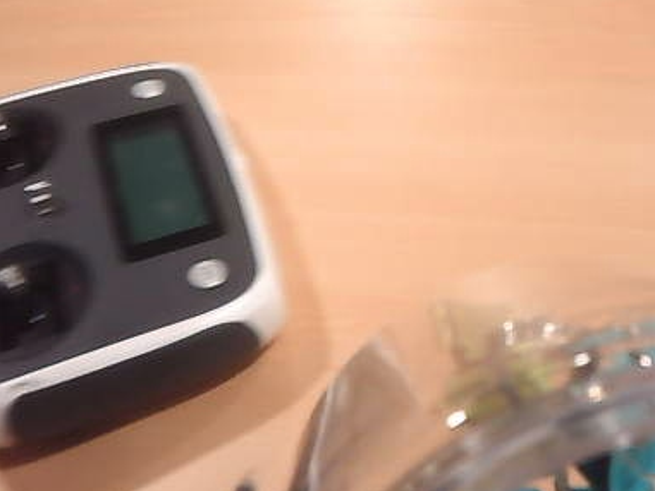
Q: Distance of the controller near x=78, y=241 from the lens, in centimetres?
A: 32.9cm
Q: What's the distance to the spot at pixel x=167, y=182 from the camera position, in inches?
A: 13.7in
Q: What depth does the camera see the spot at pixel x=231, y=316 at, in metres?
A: 0.311m
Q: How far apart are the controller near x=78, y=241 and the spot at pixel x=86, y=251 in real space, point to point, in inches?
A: 0.3in
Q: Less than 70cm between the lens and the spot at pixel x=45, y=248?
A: Yes
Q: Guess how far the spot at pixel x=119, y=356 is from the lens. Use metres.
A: 0.300m
